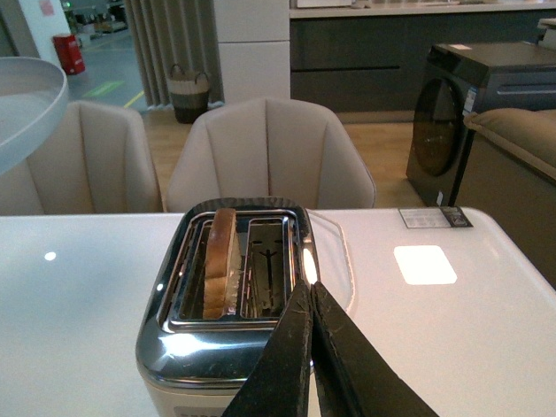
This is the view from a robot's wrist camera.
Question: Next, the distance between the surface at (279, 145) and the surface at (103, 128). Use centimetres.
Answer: approx 47 cm

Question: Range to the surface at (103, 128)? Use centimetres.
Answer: About 93 cm.

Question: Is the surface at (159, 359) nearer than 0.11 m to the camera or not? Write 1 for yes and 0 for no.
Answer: 0

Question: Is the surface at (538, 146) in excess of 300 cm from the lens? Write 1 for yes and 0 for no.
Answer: 0

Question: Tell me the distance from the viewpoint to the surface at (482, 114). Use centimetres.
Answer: 152 cm.

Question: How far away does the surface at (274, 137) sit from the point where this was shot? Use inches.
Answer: Somewhere near 36 in.

